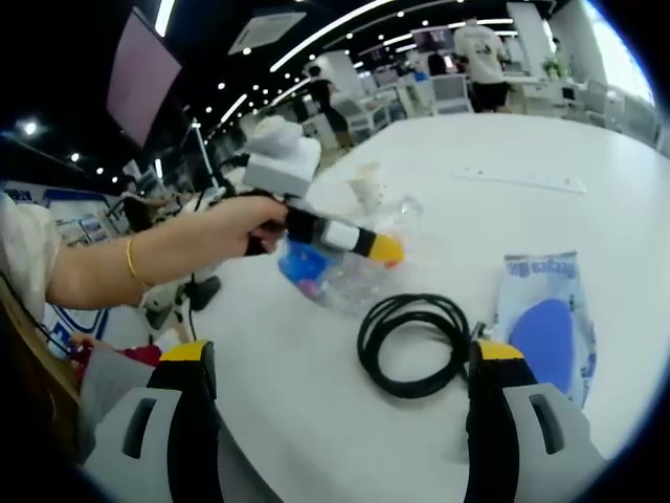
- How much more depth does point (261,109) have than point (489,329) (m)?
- 4.15 metres
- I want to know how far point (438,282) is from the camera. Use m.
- 0.24 metres
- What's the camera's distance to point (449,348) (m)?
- 0.18 metres
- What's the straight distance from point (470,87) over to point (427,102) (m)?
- 2.66 metres
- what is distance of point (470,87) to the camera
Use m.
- 1.56 metres
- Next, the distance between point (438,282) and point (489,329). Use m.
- 0.09 metres
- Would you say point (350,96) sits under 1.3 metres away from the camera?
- no
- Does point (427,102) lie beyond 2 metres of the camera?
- yes
